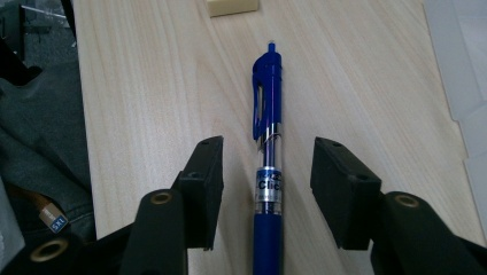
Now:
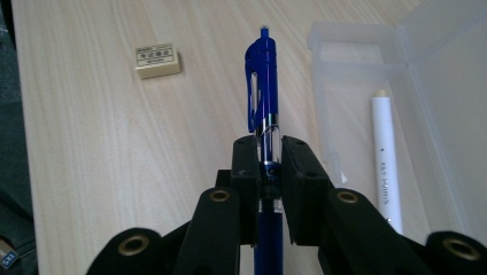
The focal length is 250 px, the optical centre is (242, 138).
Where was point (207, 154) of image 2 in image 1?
[296, 105]
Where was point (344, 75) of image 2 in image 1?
[471, 14]
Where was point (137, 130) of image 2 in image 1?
[207, 74]
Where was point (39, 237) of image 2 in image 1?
[95, 193]
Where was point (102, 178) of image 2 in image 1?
[168, 128]
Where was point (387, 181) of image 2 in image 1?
out of view
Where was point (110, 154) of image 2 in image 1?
[177, 100]
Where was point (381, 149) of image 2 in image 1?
out of view
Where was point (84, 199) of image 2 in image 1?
[146, 152]
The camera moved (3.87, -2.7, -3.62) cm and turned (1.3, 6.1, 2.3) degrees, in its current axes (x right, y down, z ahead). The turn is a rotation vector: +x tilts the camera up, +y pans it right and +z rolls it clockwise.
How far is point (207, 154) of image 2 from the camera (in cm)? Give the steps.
Same point in image 1: (296, 105)
Lens distortion: small
With the camera's turn undone = (296, 105) rotated by (-1.3, -6.1, -2.3) degrees = (267, 110)
Parallax in x = 267 - 207 = 60 px
Pixels from centre = 267 - 242 = 25 px
Depth = (focal length * move right - pixels from centre * move ahead) / parallax = (250 * 3.87 - 25 * (-3.62)) / 60 = (967.5 - (-90.5)) / 60 = 1058 / 60 = 17.6 cm
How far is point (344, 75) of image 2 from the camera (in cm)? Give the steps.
Same point in image 1: (471, 14)
Lens distortion: small
With the camera's turn undone = (471, 14) rotated by (-1.3, -6.1, -2.3) degrees = (420, 23)
Parallax in x = 420 - 344 = 76 px
Pixels from centre = 420 - 242 = 178 px
Depth = (focal length * move right - pixels from centre * move ahead) / parallax = (250 * 3.87 - 178 * (-3.62)) / 76 = (967.5 - (-644.36)) / 76 = 1611.86 / 76 = 21.2 cm
